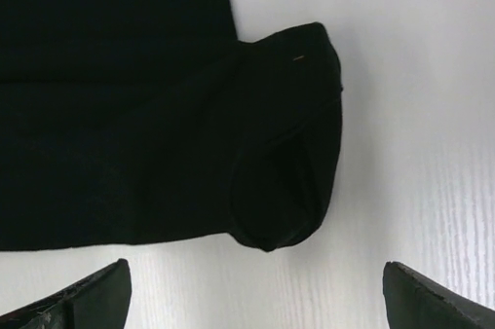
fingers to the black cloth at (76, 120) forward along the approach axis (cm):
16.3
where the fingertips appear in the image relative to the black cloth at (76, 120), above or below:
below
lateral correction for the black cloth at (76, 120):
left
